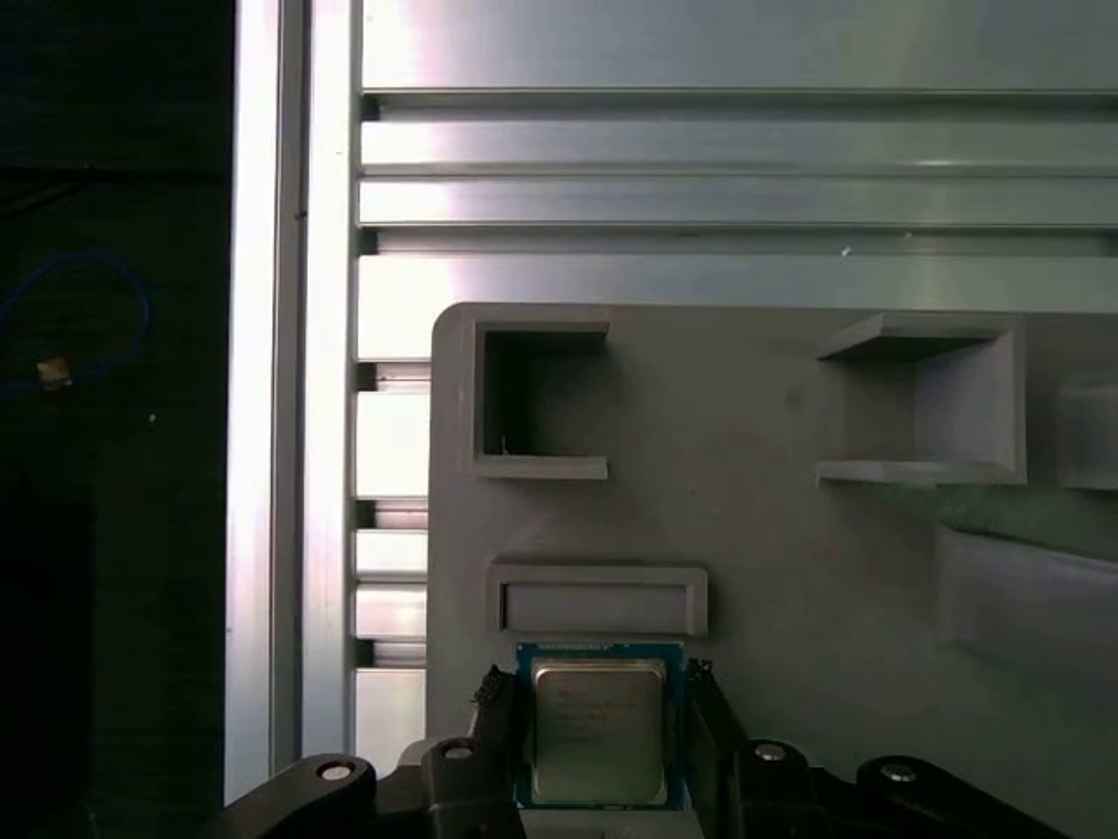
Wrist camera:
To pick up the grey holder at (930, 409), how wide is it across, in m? 0.05
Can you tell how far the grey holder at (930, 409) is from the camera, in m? 0.18
